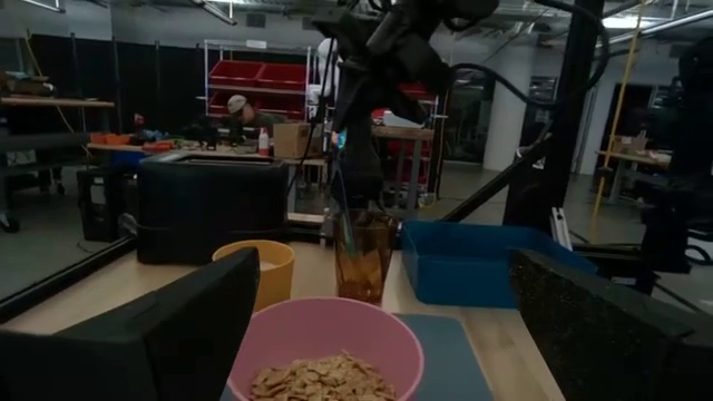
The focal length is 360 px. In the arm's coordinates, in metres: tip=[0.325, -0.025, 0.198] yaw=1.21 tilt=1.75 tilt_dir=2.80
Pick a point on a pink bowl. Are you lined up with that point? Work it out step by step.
Pink bowl: at (310, 328)
Spot straight below the gripper: below the image
Offset right in the image: about -0.043 m
Offset up in the image: about 0.210 m
Image right, in the arm's axes = (cos(yaw), sin(yaw)) = (cos(1.21), sin(1.21)) = (0.353, 0.936)
Image up, in the arm's axes = (-sin(yaw), cos(yaw)) = (-0.936, 0.353)
Move = offset right * image right + offset up * image up = -0.043 * (0.353, 0.936) + 0.210 * (-0.936, 0.353) = (-0.212, 0.034) m
Goal = tip + move = (0.325, -0.025) + (-0.212, 0.034) = (0.113, 0.009) m
Length of the move = sqrt((-0.212)^2 + 0.034^2) = 0.215 m
Lined up (within 0.02 m)? 0.215 >= 0.02, so no
